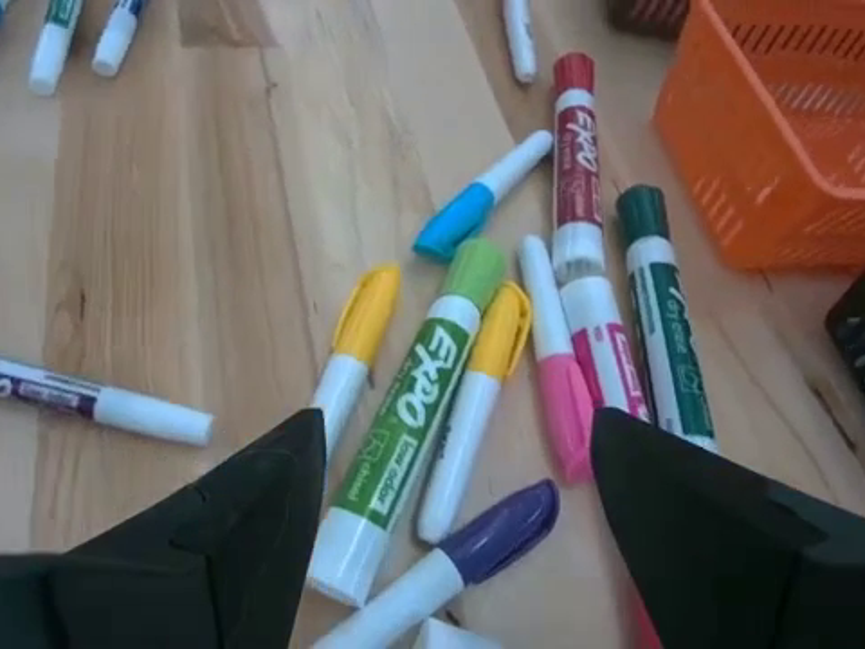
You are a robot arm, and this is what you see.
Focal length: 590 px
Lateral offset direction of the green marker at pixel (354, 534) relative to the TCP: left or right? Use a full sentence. To grasp the green marker at pixel (354, 534), the jaws have to slide left.
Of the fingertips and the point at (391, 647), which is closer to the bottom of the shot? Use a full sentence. The point at (391, 647) is nearer the bottom of the shot than the fingertips.
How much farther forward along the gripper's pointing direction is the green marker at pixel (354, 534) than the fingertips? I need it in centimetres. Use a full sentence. Only counting the approach direction, the green marker at pixel (354, 534) is forward of the fingertip plane by 1.9cm.
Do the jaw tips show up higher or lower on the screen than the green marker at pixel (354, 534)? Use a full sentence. In the image, the jaw tips appear higher than the green marker at pixel (354, 534).
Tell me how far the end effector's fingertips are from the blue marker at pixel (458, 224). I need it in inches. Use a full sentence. The distance from the fingertips to the blue marker at pixel (458, 224) is 4.4in.
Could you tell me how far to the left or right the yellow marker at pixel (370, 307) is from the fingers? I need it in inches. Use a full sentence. Taken left-right from the claw, the yellow marker at pixel (370, 307) is located 0.8in left.
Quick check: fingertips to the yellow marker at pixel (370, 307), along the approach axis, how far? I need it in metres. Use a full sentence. Ignoring sideways offset, the yellow marker at pixel (370, 307) is ahead of the fingertips along the gripper's pointing direction by 0.077m.
